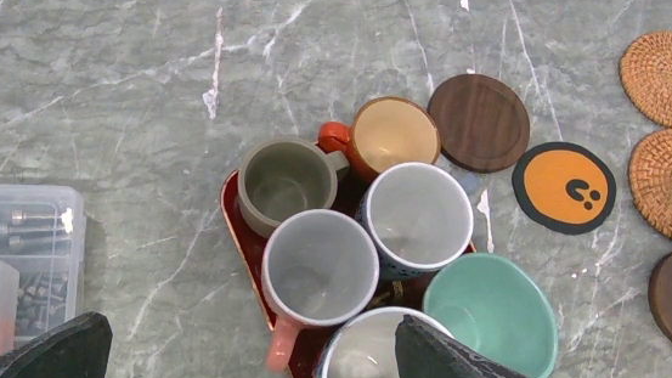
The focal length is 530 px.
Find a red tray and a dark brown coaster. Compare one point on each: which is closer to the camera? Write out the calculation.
Red tray: at (395, 293), depth ≈ 39.5 cm
Dark brown coaster: at (478, 111), depth ≈ 44.1 cm
Compare the depths: 39.5 < 44.1
Closer to the camera: red tray
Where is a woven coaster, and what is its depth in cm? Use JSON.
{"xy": [671, 74], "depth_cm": 47.4}
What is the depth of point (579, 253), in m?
0.427
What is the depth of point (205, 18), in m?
0.442
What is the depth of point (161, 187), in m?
0.402
